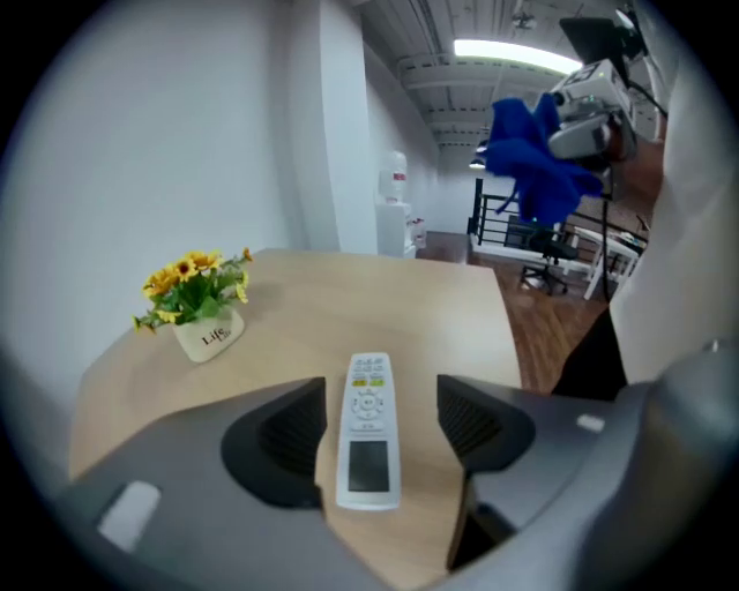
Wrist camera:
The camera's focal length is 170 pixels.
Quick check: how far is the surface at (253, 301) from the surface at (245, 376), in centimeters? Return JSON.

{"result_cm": 21.9}

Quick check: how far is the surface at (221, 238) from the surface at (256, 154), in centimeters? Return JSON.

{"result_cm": 44.5}

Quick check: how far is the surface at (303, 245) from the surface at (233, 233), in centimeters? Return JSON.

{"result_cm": 43.9}

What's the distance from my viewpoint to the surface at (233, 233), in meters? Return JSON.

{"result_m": 0.631}

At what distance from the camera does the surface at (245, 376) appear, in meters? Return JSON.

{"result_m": 0.193}

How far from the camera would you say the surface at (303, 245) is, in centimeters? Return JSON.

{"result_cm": 103.0}

